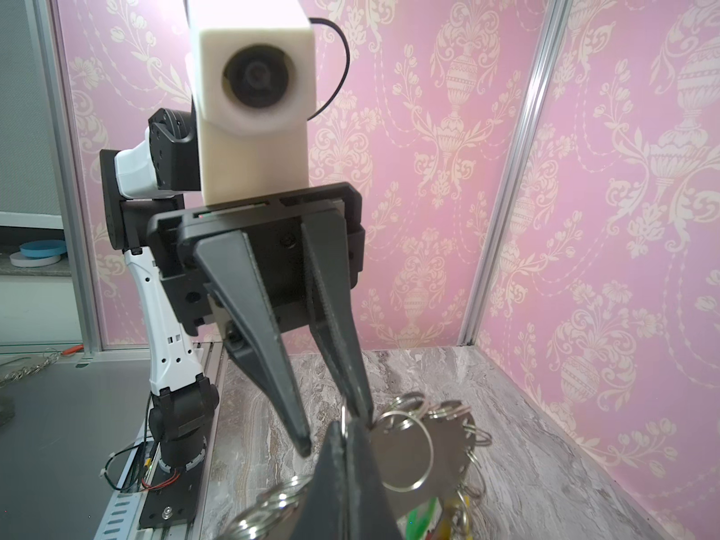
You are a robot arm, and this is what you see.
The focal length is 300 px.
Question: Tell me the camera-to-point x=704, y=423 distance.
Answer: 505 mm

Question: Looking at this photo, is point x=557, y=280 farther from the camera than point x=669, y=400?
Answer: Yes

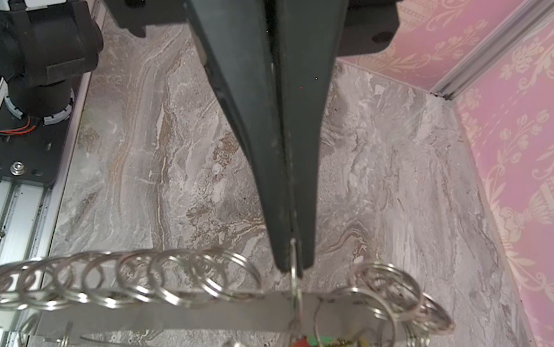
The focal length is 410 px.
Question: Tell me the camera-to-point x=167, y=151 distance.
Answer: 528 mm

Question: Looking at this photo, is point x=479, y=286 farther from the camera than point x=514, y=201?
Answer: No

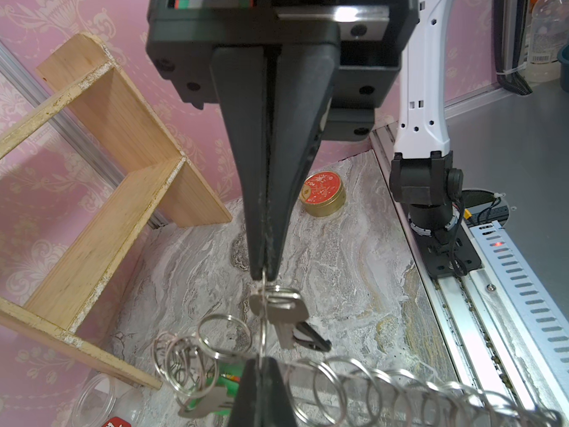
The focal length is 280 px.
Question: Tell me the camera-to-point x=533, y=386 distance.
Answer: 336 mm

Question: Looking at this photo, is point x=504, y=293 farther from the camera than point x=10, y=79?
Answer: No

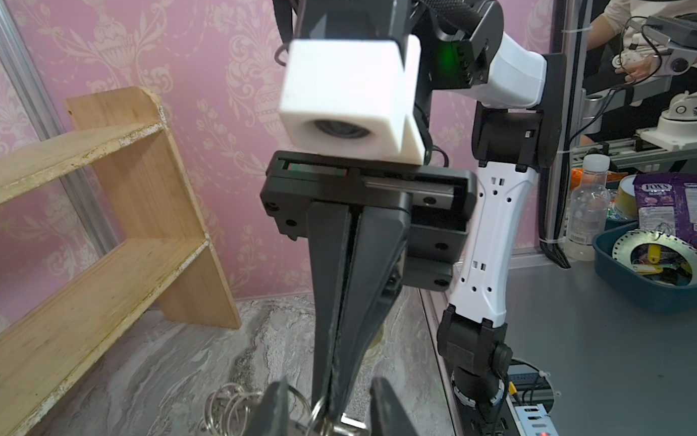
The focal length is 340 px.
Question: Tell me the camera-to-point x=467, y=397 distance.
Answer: 519 mm

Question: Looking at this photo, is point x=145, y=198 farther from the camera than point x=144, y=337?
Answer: No

